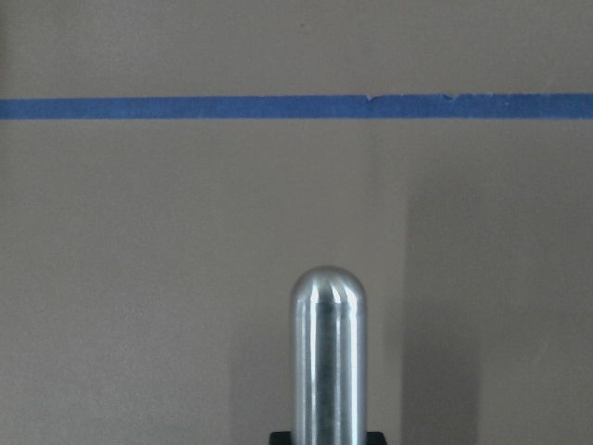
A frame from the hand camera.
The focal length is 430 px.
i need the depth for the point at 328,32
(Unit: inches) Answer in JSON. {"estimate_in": 7.2}
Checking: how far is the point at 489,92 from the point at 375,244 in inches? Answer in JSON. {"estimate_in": 3.0}
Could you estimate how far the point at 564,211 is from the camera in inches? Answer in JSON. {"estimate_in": 6.8}
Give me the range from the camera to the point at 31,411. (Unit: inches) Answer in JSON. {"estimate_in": 9.0}
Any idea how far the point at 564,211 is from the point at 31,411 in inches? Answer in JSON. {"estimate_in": 10.9}
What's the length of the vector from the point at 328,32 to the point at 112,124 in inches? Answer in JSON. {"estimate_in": 4.3}
